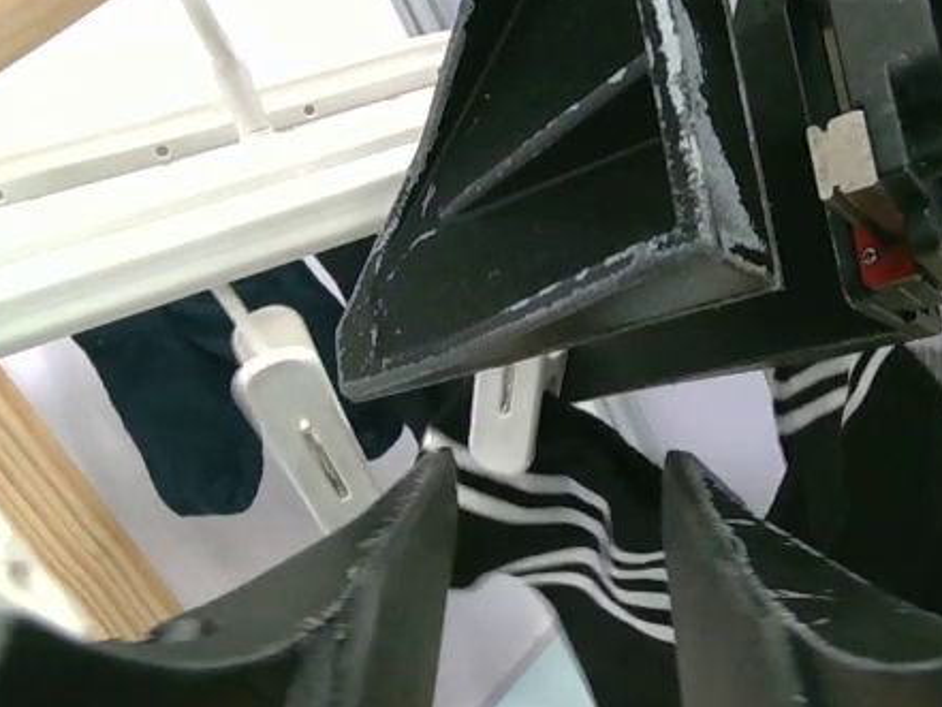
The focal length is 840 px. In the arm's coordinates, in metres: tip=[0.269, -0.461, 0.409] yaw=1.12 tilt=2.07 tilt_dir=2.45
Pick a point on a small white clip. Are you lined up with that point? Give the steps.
Small white clip: at (505, 411)
Where the gripper would land if lowered straight down: (556, 473)
Error right in the picture ≈ -0.006 m
Error up in the picture ≈ 0.013 m
Picture right, in the arm's axes = (cos(yaw), sin(yaw)) = (cos(1.12), sin(1.12)) = (0.436, 0.900)
Picture up, in the arm's axes = (-sin(yaw), cos(yaw)) = (-0.900, 0.436)
Move = error right * picture right + error up * picture up = -0.006 * (0.436, 0.900) + 0.013 * (-0.900, 0.436) = (-0.014, 0.000) m
Goal = tip + move = (0.269, -0.461) + (-0.014, 0.000) = (0.255, -0.461) m
Distance to move = sqrt((-0.014)^2 + 0.000^2) = 0.014 m
Lined up (within 0.02 m)? 0.014 < 0.02, so yes
